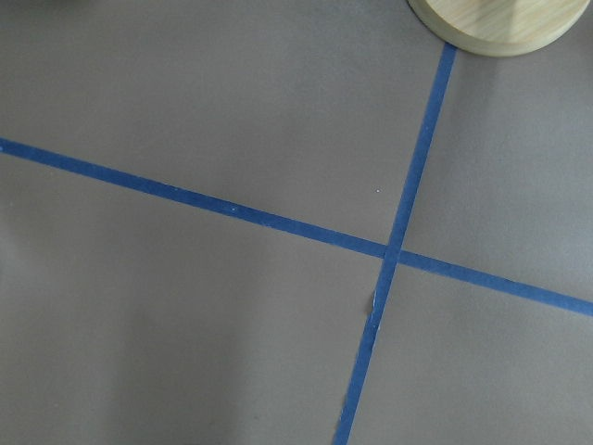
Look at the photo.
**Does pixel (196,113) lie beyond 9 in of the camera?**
yes

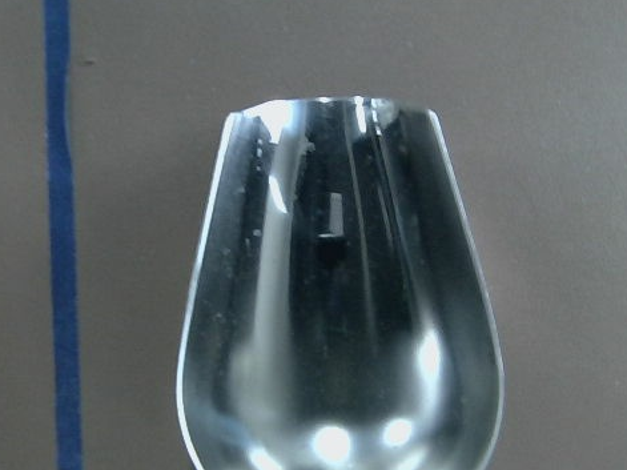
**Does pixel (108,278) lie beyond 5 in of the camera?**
yes

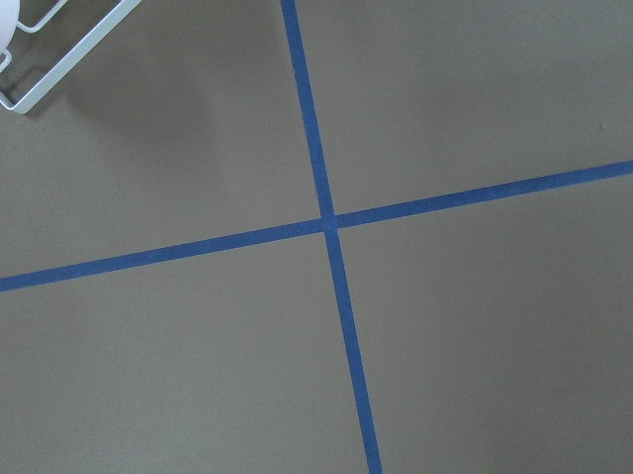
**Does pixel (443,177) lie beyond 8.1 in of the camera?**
yes

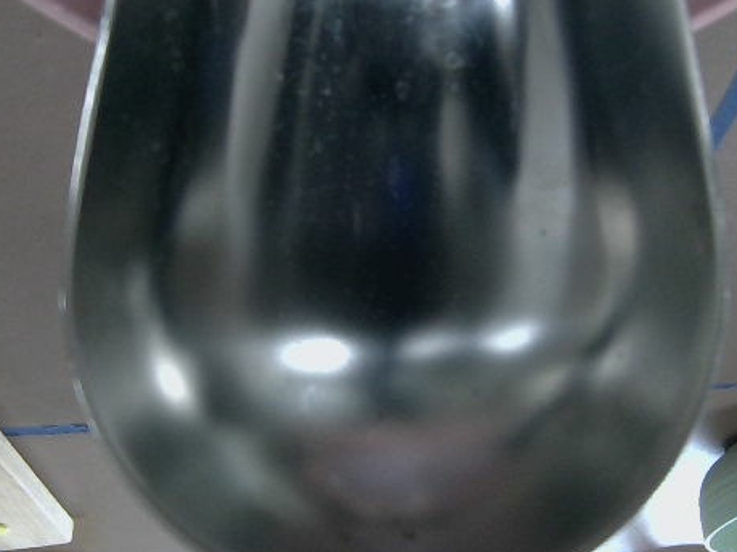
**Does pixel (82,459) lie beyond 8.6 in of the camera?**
yes

